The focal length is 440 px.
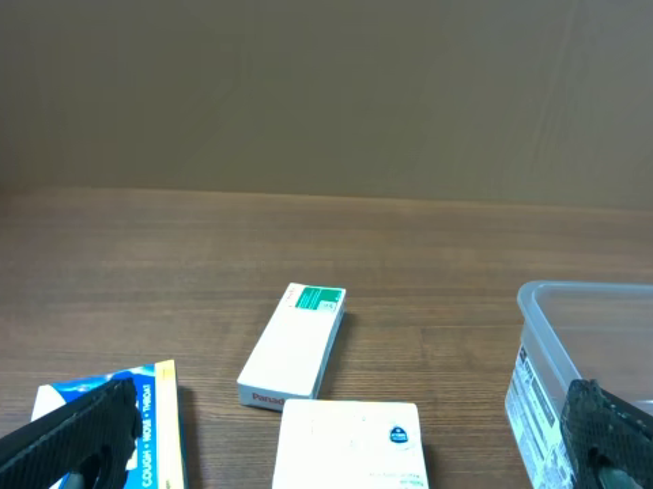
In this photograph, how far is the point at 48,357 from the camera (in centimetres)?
34.4

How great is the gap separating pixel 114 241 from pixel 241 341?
23.1cm

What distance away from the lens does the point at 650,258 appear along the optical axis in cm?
49.6

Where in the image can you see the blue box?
(148, 421)

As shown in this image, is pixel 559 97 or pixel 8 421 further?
pixel 559 97

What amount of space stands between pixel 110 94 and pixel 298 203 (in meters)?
0.269

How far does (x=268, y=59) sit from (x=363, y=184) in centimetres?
20.0

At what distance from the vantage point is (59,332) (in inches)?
14.52

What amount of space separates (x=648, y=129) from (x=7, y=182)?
874 mm

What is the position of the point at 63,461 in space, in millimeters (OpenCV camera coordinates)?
(-43, 36, 74)

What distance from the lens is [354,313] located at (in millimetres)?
397

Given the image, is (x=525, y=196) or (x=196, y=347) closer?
(x=196, y=347)

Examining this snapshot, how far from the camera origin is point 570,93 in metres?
0.540

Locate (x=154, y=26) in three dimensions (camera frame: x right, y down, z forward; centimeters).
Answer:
(-19.9, -25.4, 52.4)

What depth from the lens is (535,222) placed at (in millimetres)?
573

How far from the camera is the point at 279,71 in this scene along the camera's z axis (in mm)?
543

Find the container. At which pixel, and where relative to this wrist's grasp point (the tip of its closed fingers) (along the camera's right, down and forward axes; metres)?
(625, 367), offset (0.203, 0.052, 0.197)

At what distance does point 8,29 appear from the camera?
1.747ft

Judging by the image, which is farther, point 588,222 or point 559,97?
point 588,222
